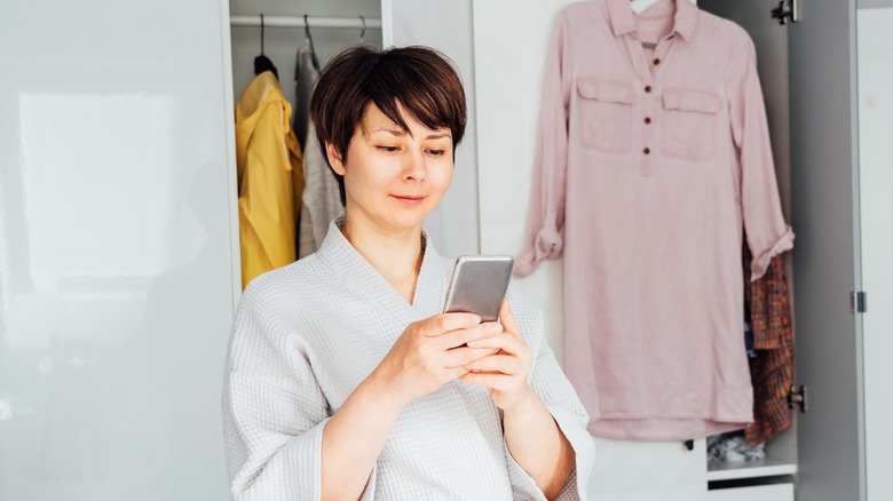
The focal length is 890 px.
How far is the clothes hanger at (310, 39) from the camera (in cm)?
267.7
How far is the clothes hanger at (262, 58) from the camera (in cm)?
262.5
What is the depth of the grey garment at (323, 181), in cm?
247.9
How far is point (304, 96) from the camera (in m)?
2.656
